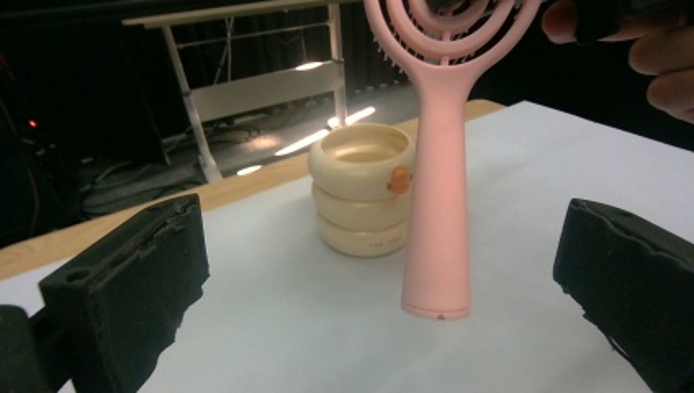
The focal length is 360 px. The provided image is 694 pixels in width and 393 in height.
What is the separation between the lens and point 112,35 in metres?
1.31

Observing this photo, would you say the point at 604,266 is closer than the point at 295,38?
Yes

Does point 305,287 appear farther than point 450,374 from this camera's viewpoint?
Yes

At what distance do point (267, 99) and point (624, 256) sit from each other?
179.8 cm

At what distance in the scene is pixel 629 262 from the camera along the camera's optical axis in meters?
0.07

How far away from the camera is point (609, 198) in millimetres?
386

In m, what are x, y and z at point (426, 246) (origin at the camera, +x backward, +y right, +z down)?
(-0.161, 0.036, 0.023)

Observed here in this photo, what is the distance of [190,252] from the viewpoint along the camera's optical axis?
83 millimetres

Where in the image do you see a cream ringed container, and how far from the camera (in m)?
(364, 187), 0.283 m

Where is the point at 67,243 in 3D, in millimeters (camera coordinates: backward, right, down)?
(-405, -321, 53)

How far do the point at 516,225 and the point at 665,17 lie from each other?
9.49 inches

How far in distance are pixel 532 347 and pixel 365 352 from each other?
118mm

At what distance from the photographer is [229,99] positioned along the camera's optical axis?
5.467 feet

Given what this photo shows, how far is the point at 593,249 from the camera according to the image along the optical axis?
0.08m

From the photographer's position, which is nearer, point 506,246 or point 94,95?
point 506,246

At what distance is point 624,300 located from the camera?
0.07 m

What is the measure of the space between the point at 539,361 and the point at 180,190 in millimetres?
1635

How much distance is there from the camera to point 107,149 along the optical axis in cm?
169.2
